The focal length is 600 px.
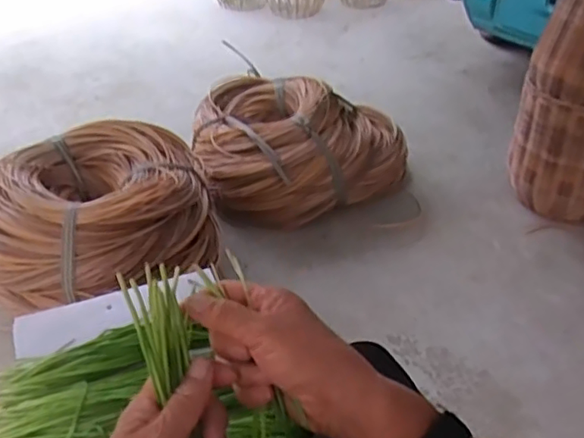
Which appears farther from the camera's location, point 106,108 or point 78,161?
point 106,108

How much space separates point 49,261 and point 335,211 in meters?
0.796

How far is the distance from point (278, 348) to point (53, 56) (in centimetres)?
244.8

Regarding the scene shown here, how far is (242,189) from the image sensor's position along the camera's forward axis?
1.543m

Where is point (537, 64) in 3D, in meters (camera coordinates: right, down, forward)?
(0.611, -0.384, 1.488)

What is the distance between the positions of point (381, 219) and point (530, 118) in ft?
1.535

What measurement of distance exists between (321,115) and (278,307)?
1275 mm

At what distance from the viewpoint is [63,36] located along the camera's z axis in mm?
2659

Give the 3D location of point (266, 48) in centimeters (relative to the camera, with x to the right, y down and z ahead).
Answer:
(-11.3, -75.8, 265.9)

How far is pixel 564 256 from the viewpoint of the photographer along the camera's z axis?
5.181 feet

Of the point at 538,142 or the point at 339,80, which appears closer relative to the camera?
the point at 538,142

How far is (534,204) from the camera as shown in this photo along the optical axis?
170.3 cm

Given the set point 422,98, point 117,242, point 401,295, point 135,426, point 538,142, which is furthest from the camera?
point 422,98

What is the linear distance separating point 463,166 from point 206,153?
78.2 centimetres

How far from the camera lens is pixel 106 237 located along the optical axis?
119.3 centimetres

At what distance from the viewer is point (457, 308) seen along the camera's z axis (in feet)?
4.515

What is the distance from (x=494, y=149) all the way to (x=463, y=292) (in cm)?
64.9

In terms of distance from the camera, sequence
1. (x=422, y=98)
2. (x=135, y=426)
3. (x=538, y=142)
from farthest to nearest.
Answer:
(x=422, y=98)
(x=538, y=142)
(x=135, y=426)

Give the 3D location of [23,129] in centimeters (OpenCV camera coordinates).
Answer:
(-93.2, -31.0, 207.7)

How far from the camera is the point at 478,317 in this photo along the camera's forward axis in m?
1.364

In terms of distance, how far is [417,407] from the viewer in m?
0.353

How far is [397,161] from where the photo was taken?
5.429 ft

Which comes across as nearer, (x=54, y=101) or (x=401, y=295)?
(x=401, y=295)
